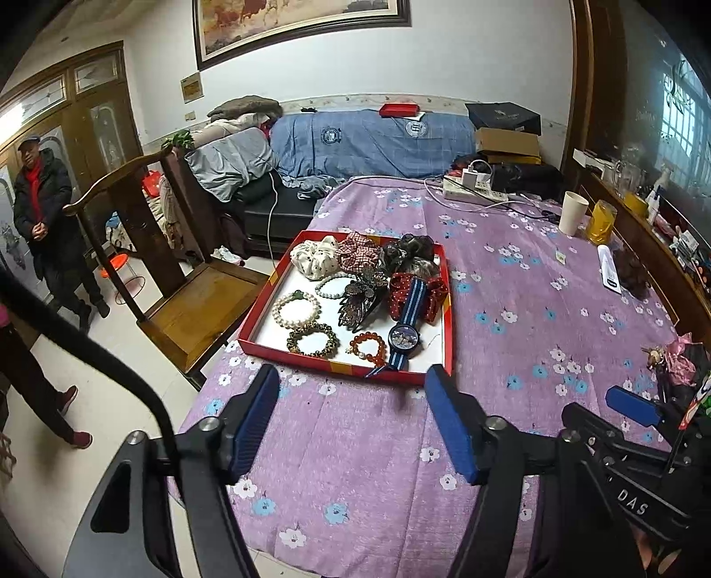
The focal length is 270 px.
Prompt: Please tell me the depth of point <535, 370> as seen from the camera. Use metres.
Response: 0.30 metres

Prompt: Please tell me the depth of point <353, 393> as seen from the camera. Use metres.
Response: 0.31 metres

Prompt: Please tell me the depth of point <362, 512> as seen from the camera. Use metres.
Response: 0.20 metres

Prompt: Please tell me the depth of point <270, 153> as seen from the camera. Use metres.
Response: 1.73 metres

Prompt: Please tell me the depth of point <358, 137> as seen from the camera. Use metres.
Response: 1.58 metres

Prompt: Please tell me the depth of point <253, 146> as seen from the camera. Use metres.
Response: 1.60 metres

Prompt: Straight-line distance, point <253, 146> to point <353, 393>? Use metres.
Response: 1.88 metres

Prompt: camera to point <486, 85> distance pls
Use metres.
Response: 1.25 metres

